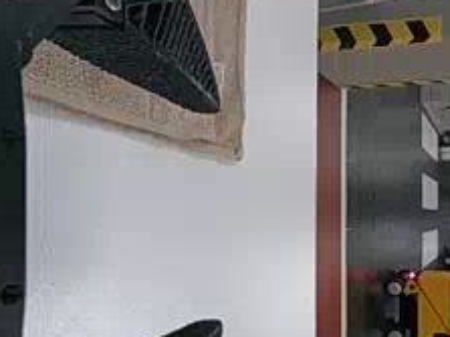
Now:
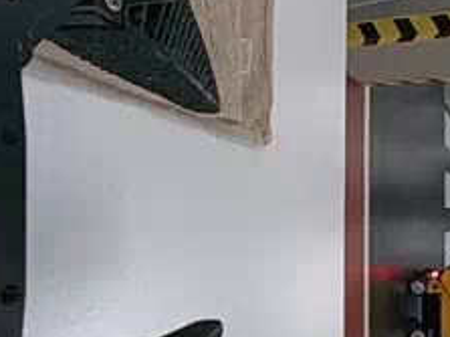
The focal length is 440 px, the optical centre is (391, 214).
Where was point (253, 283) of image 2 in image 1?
[227, 290]
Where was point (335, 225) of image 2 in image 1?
[307, 232]
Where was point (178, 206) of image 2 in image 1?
[155, 221]
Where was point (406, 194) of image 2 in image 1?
[383, 196]
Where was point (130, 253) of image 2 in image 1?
[110, 266]
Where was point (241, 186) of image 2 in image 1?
[215, 199]
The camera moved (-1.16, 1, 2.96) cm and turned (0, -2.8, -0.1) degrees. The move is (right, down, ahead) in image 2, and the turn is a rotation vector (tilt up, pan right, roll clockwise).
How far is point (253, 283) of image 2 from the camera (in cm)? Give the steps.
Same point in image 1: (227, 290)
Lens distortion: small
Without the rotation = (227, 290) rotated by (0, 2.8, 0.1) degrees = (251, 288)
Disparity in y = 288 − 283 = 5 px, too small to triangulate
Estimated depth ≈ 38.3 cm
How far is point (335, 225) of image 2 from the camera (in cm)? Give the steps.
Same point in image 1: (307, 232)
Lens distortion: small
Without the rotation = (307, 232) rotated by (0, 2.8, 0.1) degrees = (329, 232)
Disparity in y = 232 − 225 = 7 px, too small to triangulate
Estimated depth ≈ 54.5 cm
